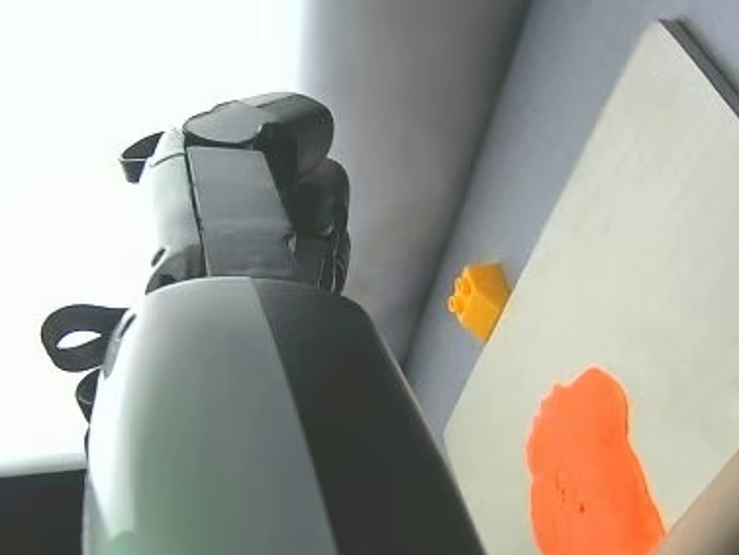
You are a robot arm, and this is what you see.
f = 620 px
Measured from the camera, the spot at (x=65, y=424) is 48.8 cm away.
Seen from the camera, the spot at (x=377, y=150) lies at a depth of 35.1 cm.
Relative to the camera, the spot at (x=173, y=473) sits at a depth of 6.0 cm.
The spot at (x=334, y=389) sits 6.8 cm from the camera.
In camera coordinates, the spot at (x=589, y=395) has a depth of 25.7 cm.
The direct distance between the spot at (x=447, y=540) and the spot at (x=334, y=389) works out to 2.0 cm.
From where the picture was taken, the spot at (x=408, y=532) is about 5.8 cm away.
